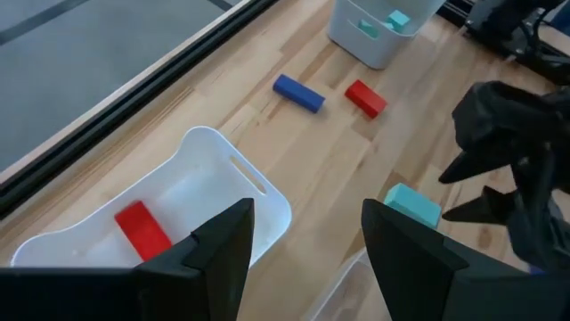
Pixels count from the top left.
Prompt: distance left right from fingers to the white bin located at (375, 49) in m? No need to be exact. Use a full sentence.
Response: The lateral offset of the white bin located at (375, 49) from the gripper fingertips is 0.13 m to the right.

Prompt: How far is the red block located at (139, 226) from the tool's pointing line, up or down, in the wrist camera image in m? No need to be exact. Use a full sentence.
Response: According to the wrist camera, the red block located at (139, 226) sits relative to the claw's center line at 0.10 m down.

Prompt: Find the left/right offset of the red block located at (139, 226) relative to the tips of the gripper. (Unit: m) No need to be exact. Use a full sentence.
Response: Centering the tool tip on the red block located at (139, 226) calls for a sideways translation of 0.16 m to the left.

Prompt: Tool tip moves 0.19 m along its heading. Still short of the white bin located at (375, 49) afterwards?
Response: Yes

